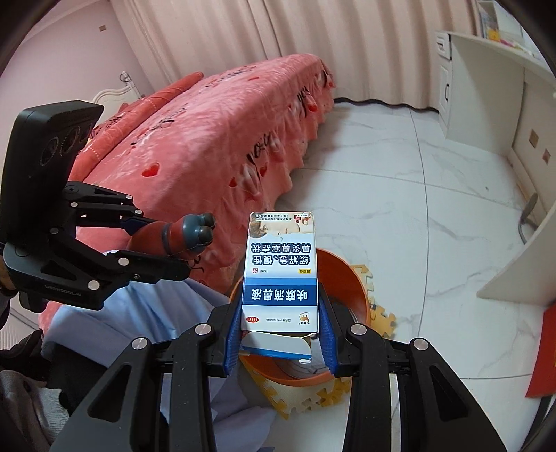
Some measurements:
the spot at 373,159 or the spot at 259,146 farther away = The spot at 373,159
the spot at 111,343 z-depth = 17.3 centimeters
the spot at 173,217 z distance from camera = 43.1 centimeters
the spot at 156,323 depth estimate = 25.6 centimeters
lens-to-spot at 247,114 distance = 56.9 centimeters
distance camera to the spot at 413,323 = 51.4 centimeters
estimated 3D distance, the spot at 413,323 to the spot at 259,146 = 73.8 centimeters
